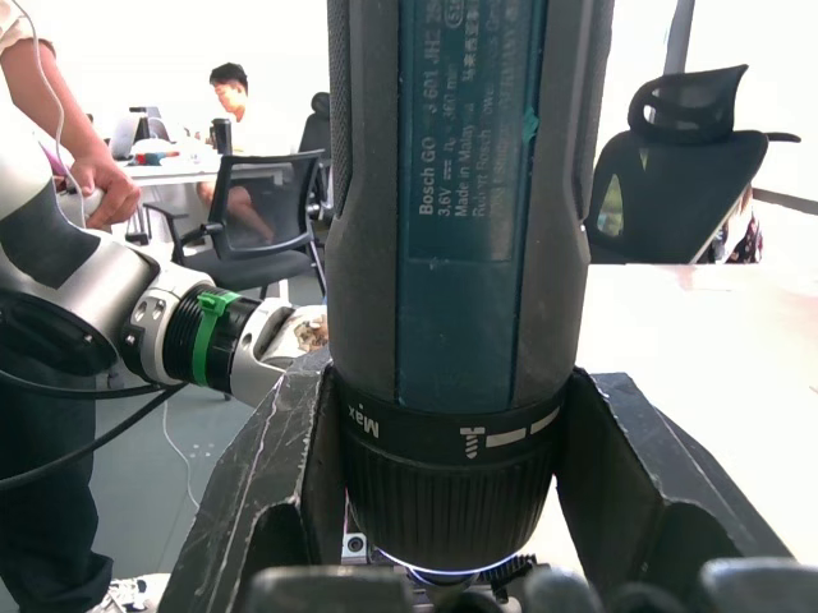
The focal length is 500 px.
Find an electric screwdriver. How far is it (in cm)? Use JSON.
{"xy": [467, 98], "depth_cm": 5.8}
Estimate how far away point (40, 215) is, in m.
0.238
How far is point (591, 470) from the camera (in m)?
0.073
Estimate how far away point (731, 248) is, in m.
1.153
